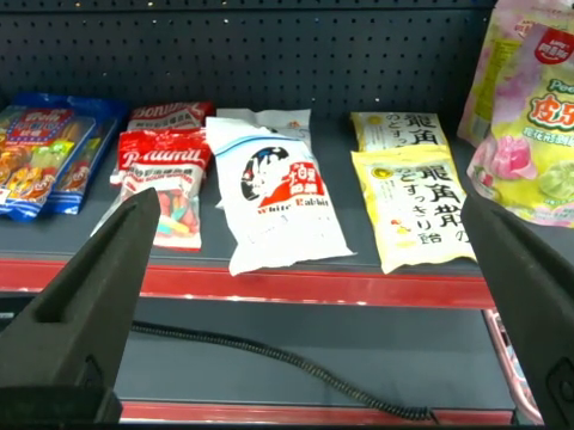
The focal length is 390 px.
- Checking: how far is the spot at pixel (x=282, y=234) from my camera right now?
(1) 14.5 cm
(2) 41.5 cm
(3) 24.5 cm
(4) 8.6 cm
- (2) 41.5 cm
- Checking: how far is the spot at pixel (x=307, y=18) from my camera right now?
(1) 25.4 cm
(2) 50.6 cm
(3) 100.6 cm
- (2) 50.6 cm
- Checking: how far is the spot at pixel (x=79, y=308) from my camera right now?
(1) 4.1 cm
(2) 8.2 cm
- (2) 8.2 cm
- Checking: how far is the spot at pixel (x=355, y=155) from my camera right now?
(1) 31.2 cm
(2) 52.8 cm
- (2) 52.8 cm
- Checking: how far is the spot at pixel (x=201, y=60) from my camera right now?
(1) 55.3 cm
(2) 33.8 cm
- (1) 55.3 cm
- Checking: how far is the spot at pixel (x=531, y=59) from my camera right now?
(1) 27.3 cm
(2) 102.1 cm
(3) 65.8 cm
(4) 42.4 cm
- (4) 42.4 cm
